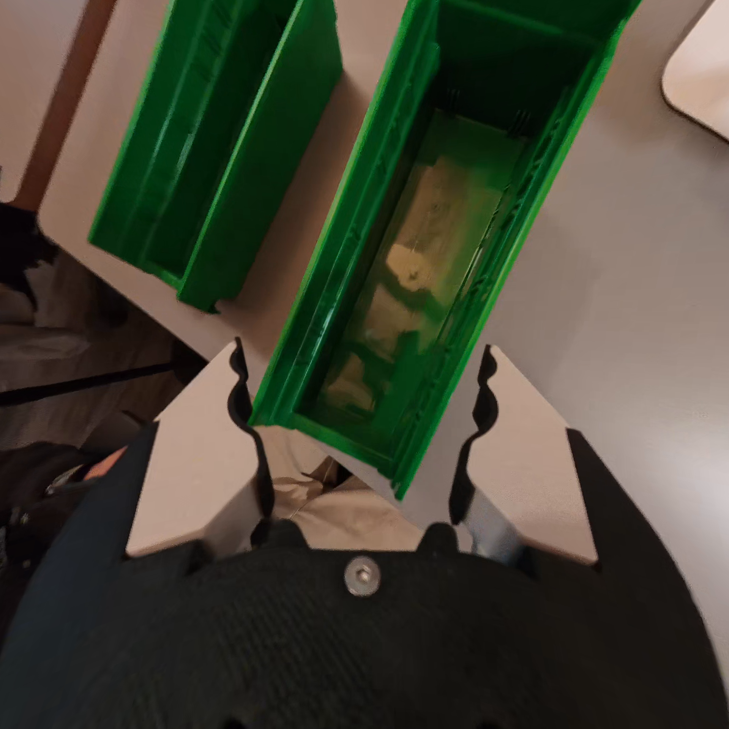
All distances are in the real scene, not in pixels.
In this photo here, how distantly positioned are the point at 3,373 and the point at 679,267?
7.342ft

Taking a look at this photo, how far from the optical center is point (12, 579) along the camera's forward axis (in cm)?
24.7

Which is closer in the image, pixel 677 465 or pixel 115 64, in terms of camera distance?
pixel 677 465

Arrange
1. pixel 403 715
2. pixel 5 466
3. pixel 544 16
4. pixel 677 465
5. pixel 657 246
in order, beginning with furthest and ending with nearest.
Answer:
1. pixel 5 466
2. pixel 677 465
3. pixel 657 246
4. pixel 544 16
5. pixel 403 715

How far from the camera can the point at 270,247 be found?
349mm

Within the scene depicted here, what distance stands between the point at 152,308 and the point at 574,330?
48.6 centimetres

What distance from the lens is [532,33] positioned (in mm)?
194

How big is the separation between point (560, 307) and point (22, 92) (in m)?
0.667

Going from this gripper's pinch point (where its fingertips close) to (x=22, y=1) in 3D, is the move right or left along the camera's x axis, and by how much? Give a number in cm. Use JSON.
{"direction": "left", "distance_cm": 39.4}

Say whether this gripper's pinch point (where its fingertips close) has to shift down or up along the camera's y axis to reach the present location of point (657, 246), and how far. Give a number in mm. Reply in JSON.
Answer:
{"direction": "up", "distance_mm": 94}

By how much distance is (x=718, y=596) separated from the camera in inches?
12.19

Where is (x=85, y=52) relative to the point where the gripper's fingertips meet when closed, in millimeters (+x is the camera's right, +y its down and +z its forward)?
(-327, -351, 206)

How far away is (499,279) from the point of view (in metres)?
0.178

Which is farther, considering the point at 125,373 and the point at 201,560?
the point at 125,373

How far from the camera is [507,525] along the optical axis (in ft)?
0.202

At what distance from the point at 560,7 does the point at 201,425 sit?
0.286 m

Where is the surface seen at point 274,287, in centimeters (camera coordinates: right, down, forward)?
(-10.5, -8.9, 35.5)

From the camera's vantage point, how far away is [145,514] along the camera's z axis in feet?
0.204

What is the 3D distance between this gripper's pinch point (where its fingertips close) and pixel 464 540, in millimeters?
318

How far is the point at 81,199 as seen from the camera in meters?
0.384

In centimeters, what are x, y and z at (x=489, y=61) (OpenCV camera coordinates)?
(9.1, -22.2, 22.4)

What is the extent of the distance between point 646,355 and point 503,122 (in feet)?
0.839

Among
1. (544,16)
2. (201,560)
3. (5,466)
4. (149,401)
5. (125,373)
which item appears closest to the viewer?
(201,560)

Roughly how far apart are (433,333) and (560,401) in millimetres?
149

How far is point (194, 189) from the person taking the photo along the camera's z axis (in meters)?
0.330

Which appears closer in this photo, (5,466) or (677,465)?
(677,465)

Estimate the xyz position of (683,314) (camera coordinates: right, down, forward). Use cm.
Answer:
(29.7, -4.6, 28.4)
